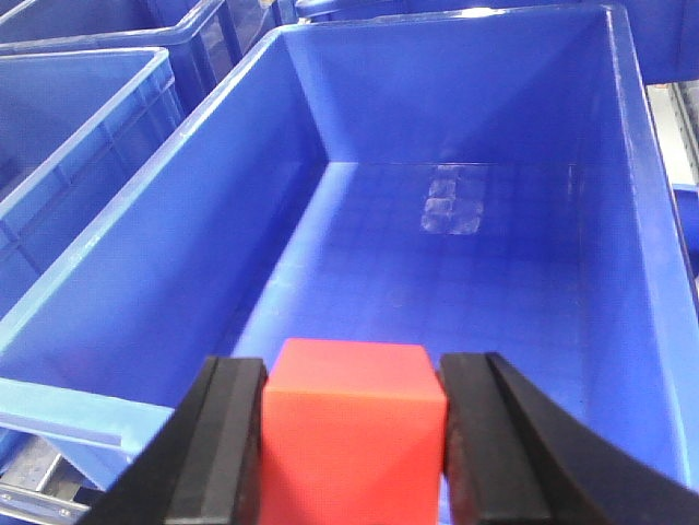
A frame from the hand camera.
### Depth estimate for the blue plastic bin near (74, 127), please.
66.5 cm

